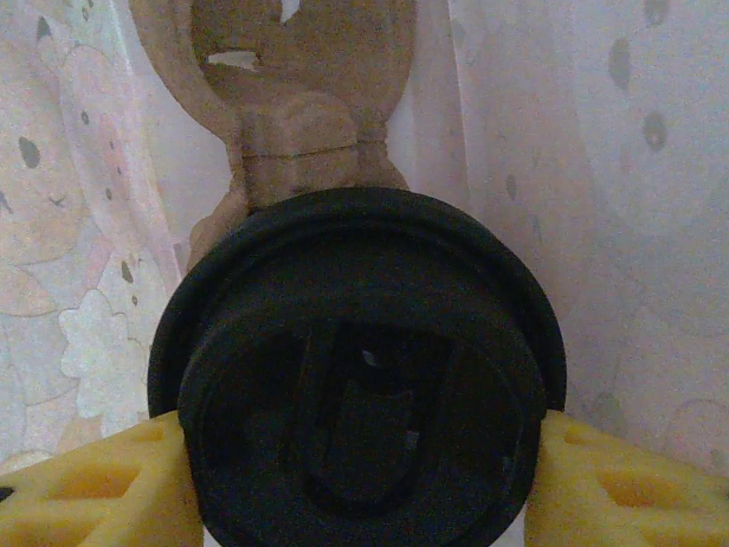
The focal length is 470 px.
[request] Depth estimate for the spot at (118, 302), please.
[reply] 13.9 cm
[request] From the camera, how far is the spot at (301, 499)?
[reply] 8.2 cm
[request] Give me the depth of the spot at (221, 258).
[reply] 8.4 cm
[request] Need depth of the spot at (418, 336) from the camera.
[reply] 7.5 cm
